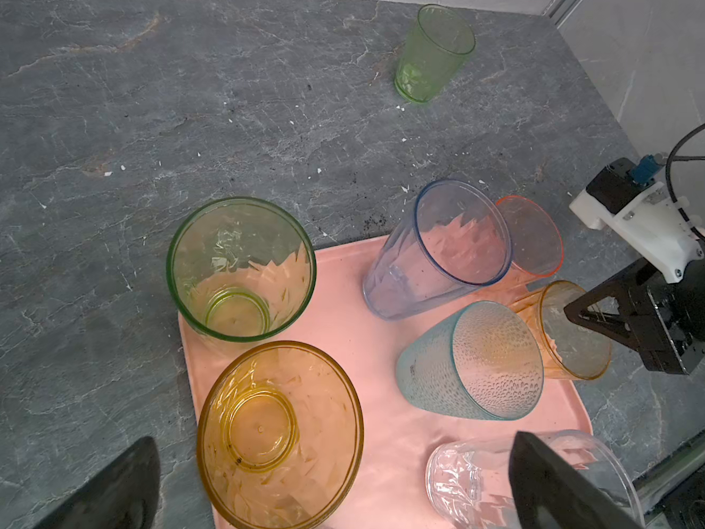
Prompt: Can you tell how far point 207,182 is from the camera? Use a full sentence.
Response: The estimated depth of point 207,182 from the camera is 36.7 centimetres.

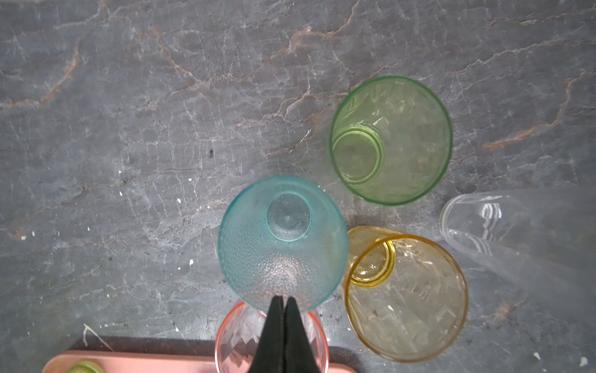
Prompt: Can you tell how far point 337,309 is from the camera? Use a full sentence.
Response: The estimated depth of point 337,309 from the camera is 23.9 centimetres.

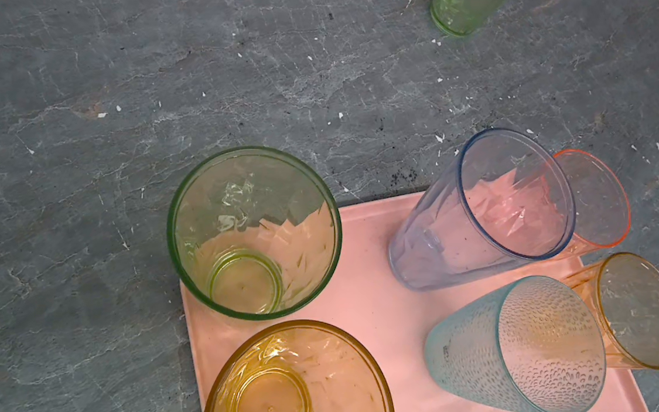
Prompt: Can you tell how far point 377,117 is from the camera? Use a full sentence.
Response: The estimated depth of point 377,117 from the camera is 41.8 centimetres.

